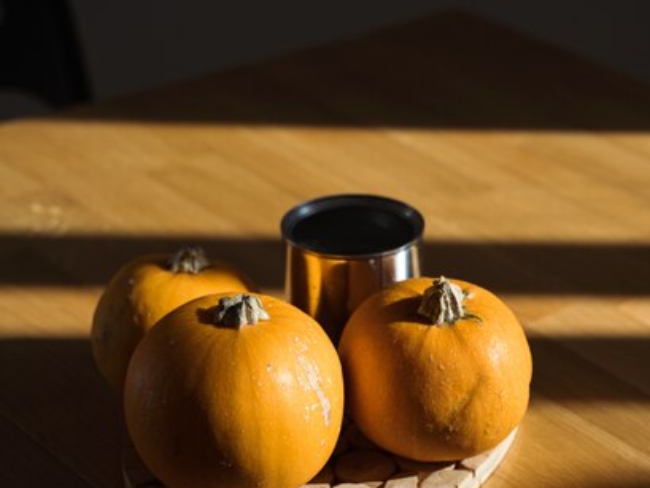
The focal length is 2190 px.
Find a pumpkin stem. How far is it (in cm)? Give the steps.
Pixel: (444, 302)
Endpoints: (421, 294), (479, 317)
Span in the image = sqrt((479 - 421)^2 + (317 - 294)^2) = 62 px
Physical span ≈ 3.1 cm
Depth = focal length * physical span / span in the image = 2190 * 3.1 / 62 = 109.5 cm
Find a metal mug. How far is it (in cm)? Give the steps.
Pixel: (347, 253)
Endpoints: (286, 293), (417, 210)
Span in the image = sqrt((417 - 286)^2 + (293 - 210)^2) = 155 px
Physical span ≈ 8.4 cm
Depth = focal length * physical span / span in the image = 2190 * 8.4 / 155 = 118.7 cm
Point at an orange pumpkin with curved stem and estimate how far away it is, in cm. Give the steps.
Pixel: (234, 399)
Endpoints: (126, 420), (340, 377)
Span in the image = sqrt((340 - 126)^2 + (420 - 377)^2) = 218 px
Physical span ≈ 10.8 cm
Depth = focal length * physical span / span in the image = 2190 * 10.8 / 218 = 108.5 cm
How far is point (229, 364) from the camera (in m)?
1.069
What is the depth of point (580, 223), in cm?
142.4
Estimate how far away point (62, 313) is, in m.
1.308
